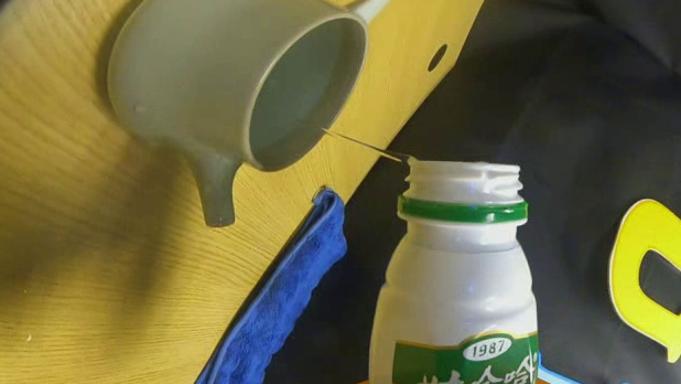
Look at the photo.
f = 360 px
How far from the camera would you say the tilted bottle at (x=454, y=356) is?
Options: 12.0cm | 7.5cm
7.5cm
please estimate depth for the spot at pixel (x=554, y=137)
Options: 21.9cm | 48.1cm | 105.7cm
48.1cm
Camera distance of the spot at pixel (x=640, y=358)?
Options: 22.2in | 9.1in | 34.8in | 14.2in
14.2in
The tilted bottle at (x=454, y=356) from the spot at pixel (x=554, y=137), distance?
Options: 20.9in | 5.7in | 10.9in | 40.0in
20.9in
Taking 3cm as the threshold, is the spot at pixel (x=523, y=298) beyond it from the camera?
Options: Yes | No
Yes
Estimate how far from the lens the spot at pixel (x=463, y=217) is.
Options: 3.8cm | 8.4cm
8.4cm
